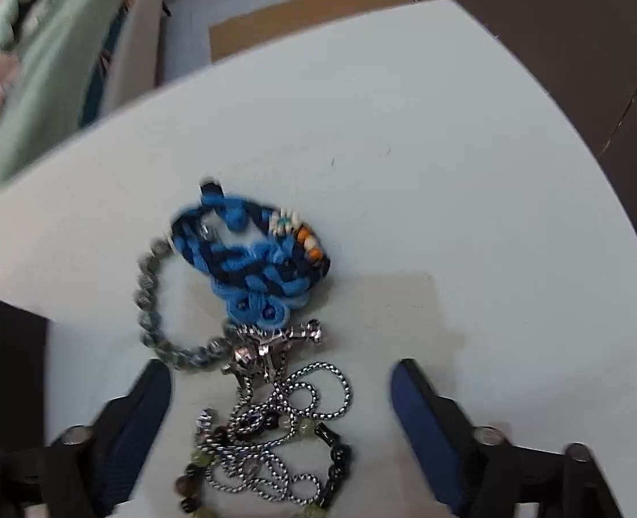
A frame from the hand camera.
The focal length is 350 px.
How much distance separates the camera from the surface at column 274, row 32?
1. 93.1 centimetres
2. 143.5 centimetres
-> 1
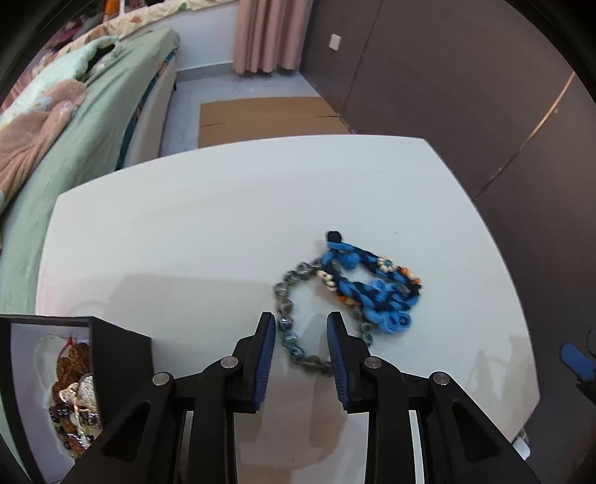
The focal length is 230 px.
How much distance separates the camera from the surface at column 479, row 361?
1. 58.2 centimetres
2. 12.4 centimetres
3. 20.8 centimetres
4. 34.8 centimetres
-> 2
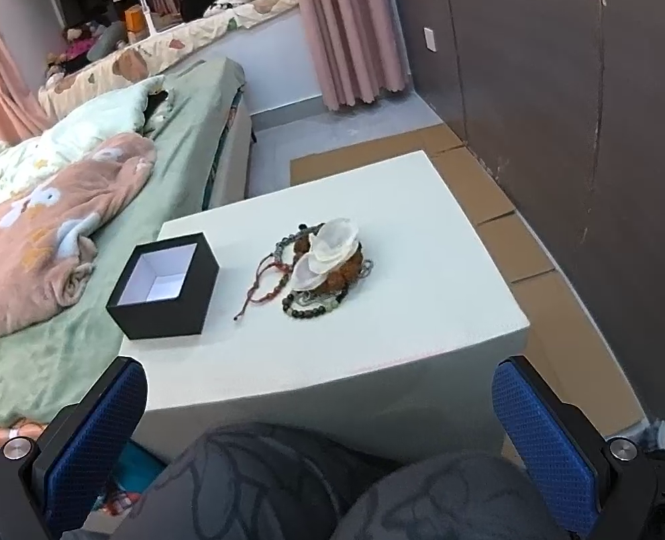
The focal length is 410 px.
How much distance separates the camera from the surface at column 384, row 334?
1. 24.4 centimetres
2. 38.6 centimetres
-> 2
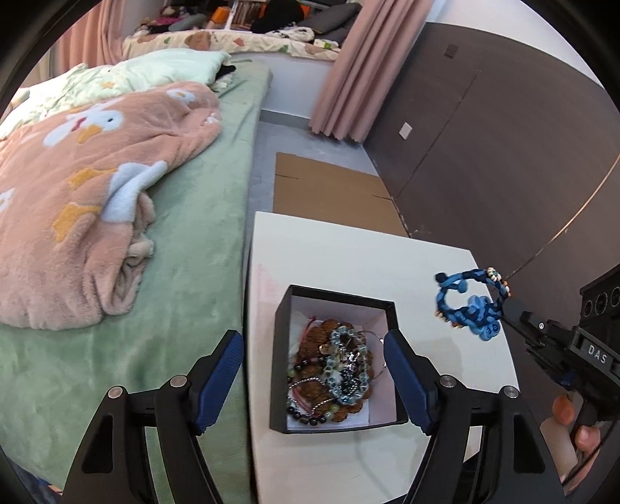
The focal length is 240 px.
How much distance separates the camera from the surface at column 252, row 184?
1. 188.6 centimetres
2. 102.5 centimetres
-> 2
